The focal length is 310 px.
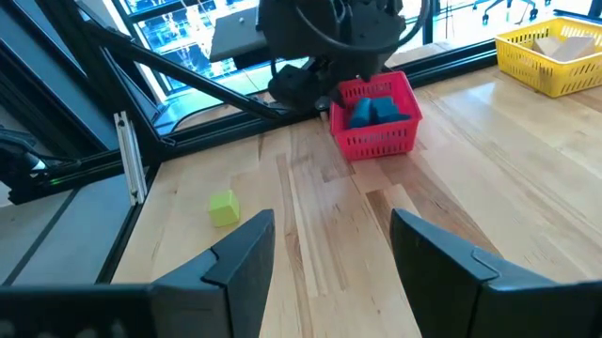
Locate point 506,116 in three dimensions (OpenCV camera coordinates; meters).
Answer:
(0.275, -0.073, 0.418)

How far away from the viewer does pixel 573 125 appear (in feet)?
1.222

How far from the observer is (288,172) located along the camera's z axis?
438 mm

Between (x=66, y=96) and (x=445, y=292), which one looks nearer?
(x=445, y=292)

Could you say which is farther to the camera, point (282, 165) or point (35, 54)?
point (35, 54)

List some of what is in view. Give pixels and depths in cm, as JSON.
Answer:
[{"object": "red bin", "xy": [373, 115], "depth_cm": 45.3}]

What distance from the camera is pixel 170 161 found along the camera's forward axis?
1.802ft

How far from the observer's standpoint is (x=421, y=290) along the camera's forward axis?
0.082 meters

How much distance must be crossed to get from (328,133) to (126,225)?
0.328 meters

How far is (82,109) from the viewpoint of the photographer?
7.597ft

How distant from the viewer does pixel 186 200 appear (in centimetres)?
44.3

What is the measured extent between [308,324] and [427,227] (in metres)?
0.209

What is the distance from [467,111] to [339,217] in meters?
0.266

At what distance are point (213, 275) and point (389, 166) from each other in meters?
0.356

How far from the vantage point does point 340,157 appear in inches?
17.19

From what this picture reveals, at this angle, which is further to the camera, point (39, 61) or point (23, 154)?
point (39, 61)

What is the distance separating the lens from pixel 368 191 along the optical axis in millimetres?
370

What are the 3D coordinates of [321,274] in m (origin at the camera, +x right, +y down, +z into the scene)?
(0.014, 0.102, 0.295)
